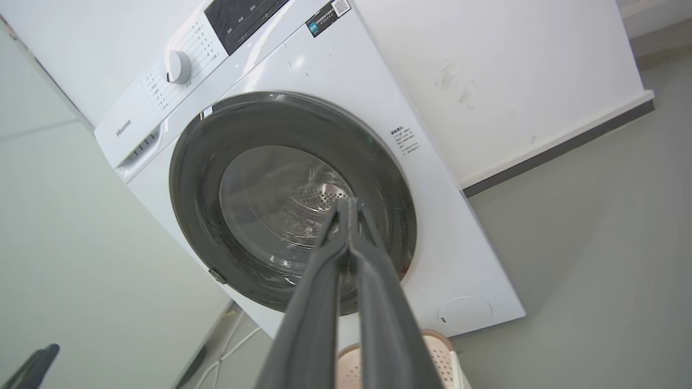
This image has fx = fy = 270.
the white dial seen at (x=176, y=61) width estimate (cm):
4.5
